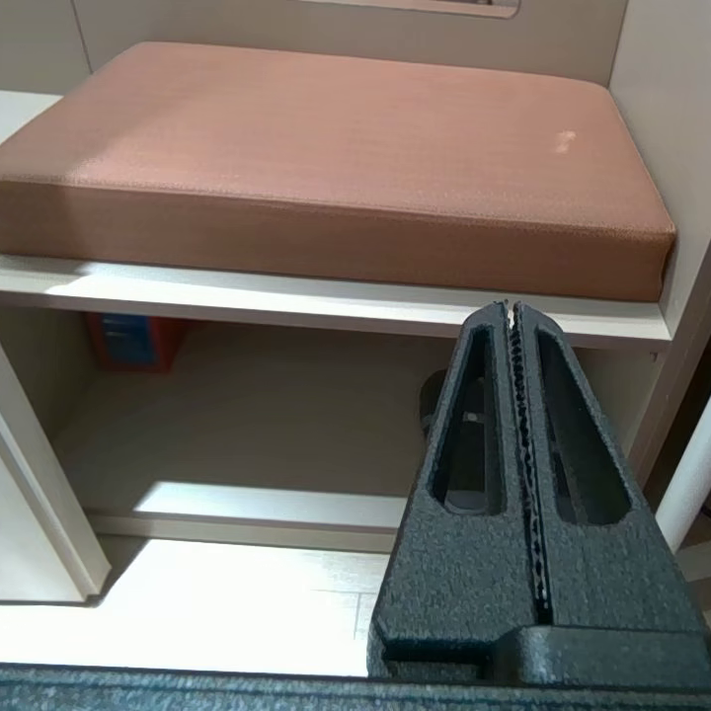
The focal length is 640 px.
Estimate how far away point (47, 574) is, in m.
0.75
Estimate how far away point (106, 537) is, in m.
0.87
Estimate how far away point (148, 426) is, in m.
0.94
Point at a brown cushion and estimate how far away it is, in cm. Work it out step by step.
Location: (325, 158)
Endpoints: (4, 142), (657, 191)
Span in pixels = √((657 − 4)² + (191 − 142)²) = 655 px
Actual span ≈ 65.9 cm
Distance from the camera = focal length × actual span / span in pixels = 640 × 65.9 / 655 = 64.4 cm
